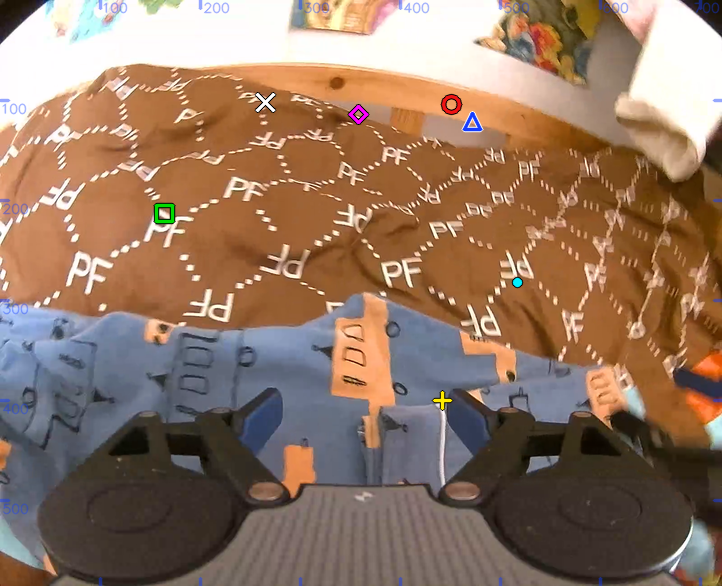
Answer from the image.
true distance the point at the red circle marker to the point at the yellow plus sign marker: 43 centimeters
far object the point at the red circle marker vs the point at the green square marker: The point at the red circle marker
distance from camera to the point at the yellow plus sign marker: 21 centimeters
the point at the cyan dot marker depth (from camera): 26 centimeters
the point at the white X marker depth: 32 centimeters
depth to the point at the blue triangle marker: 43 centimeters
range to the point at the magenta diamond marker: 42 centimeters
